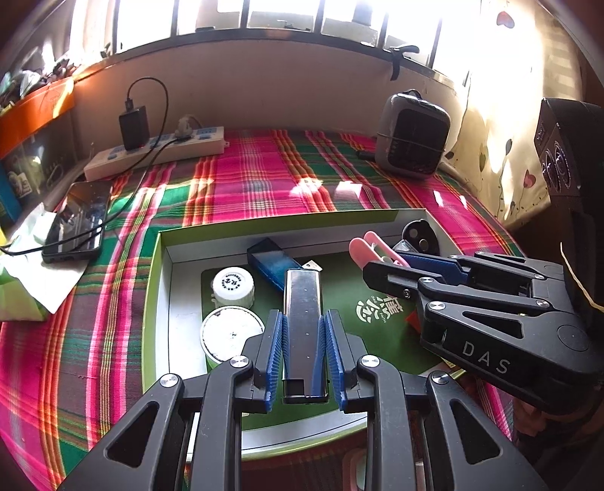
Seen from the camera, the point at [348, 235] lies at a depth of 0.201 meters.
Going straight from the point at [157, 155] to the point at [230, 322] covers 0.283 meters.
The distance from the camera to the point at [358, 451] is 0.097 meters.
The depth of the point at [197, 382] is 0.070 meters.
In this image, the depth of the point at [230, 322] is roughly 0.112 meters.
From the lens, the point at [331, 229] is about 0.192 meters away.
